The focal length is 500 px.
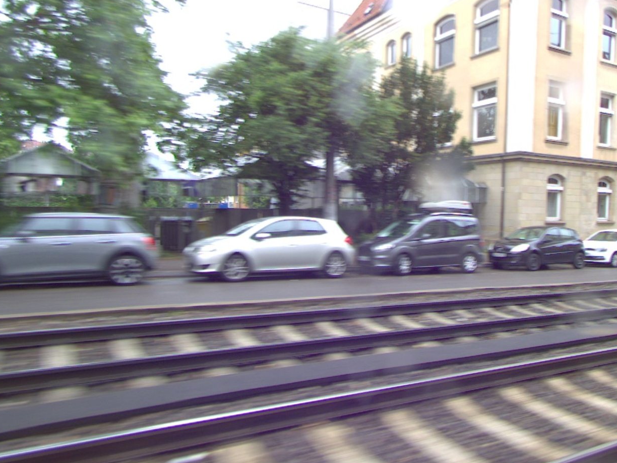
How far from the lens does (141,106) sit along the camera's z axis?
13.9 m

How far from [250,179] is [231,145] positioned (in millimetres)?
2032

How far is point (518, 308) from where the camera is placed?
8.36 metres

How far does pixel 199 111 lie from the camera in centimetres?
1658

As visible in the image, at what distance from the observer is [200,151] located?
48.1ft

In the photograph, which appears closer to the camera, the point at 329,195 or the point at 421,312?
the point at 421,312

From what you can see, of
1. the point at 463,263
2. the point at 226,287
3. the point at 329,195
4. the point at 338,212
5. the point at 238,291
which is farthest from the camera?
the point at 338,212

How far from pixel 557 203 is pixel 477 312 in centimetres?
1857

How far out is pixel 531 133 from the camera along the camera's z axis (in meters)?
22.4

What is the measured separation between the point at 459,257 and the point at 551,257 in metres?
4.28

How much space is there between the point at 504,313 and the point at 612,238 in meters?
13.4

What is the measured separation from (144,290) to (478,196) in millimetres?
18810

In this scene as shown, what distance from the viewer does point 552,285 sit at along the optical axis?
10.6 m

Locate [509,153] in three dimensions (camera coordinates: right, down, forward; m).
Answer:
(9.20, -3.41, 21.92)

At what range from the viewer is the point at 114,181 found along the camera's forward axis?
631 inches

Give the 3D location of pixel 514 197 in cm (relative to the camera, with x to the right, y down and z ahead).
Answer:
(947, -151, 2200)

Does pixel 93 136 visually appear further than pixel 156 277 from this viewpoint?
Yes

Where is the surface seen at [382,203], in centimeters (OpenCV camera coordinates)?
(333, -121, 2181)

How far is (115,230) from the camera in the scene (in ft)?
34.6

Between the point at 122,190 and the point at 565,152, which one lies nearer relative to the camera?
the point at 122,190

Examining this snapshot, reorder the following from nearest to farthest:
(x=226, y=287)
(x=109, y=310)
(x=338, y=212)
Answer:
(x=109, y=310), (x=226, y=287), (x=338, y=212)

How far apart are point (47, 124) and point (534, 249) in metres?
14.5

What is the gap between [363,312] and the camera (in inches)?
296
